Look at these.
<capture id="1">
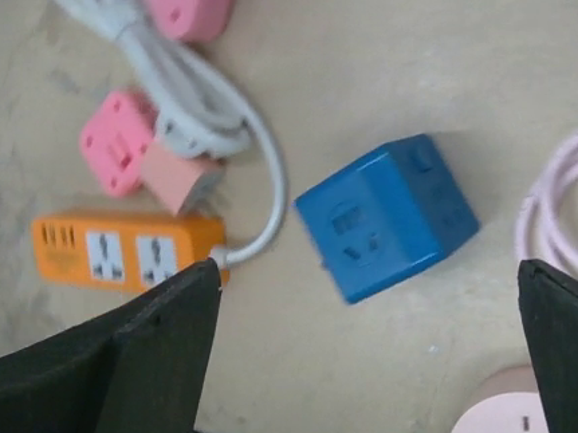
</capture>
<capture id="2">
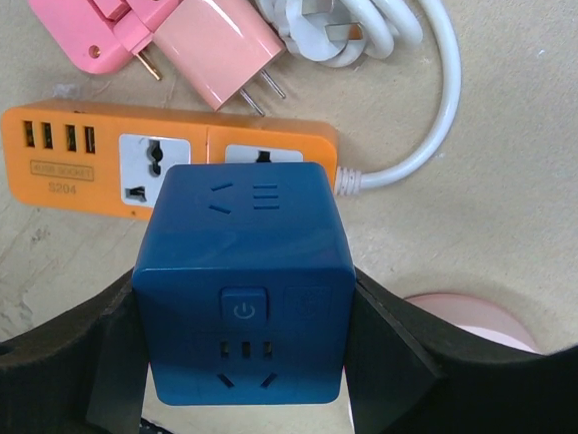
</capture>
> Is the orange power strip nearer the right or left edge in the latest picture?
Left.
